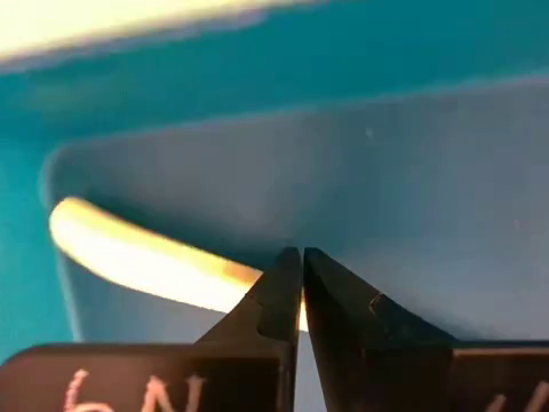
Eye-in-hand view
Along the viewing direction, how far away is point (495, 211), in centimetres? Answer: 11 cm.
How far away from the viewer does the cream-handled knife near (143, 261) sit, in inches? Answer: 5 in.
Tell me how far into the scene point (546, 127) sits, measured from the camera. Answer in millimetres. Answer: 106 mm.
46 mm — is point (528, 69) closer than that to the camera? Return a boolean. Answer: False
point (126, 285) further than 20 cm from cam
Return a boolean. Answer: False
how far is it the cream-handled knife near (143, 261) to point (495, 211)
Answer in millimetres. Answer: 114 mm.
